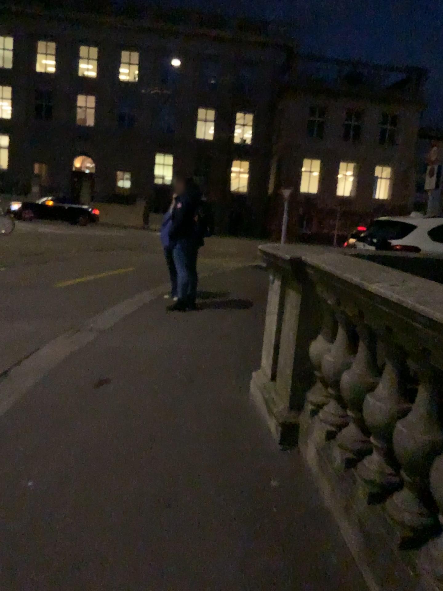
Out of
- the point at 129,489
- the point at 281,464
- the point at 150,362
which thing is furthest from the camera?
the point at 150,362

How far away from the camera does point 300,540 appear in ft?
6.50

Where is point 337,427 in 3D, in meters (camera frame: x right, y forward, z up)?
(0.55, 2.33, -0.65)

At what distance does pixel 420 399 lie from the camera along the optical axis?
162 cm

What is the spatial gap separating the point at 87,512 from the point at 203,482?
0.55 metres

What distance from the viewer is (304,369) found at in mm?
2666

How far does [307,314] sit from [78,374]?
1.95 m

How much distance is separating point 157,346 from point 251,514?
104 inches

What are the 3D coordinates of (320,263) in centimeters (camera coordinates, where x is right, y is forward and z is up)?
(46, 227, 12)

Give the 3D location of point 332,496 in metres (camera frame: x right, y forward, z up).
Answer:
(0.48, 2.13, -0.89)

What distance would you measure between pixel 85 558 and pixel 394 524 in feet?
3.65

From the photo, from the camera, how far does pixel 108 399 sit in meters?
3.26

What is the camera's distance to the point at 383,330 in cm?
190

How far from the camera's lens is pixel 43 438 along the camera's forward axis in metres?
2.69

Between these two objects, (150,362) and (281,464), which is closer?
(281,464)

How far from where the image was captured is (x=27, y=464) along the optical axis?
2426 millimetres

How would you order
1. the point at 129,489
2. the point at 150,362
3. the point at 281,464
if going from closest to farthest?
the point at 129,489, the point at 281,464, the point at 150,362

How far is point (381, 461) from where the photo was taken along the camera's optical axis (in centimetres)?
189

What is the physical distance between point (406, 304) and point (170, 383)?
2.41 m

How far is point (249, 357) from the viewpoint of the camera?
14.4 feet

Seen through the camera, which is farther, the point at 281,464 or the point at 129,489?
the point at 281,464

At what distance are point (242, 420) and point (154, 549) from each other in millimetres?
1272
